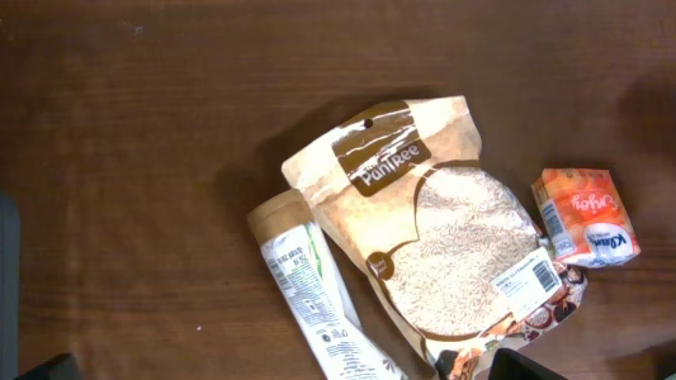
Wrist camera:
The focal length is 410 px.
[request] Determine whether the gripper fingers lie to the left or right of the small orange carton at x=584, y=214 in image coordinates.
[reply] Left.
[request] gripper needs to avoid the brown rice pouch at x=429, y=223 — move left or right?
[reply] Left.
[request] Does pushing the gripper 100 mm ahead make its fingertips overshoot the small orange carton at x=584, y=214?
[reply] No.
